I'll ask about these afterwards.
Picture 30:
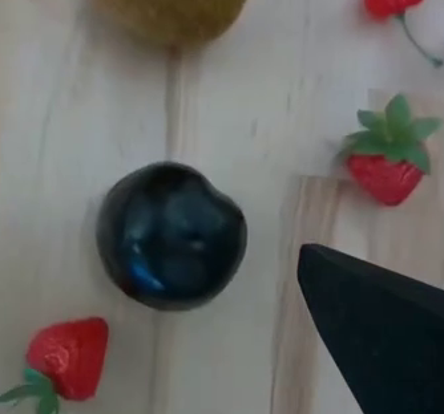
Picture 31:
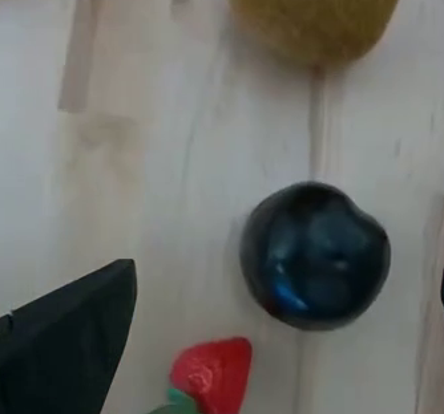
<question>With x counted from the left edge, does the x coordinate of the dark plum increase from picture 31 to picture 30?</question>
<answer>no</answer>
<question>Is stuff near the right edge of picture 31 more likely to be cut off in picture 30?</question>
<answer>no</answer>
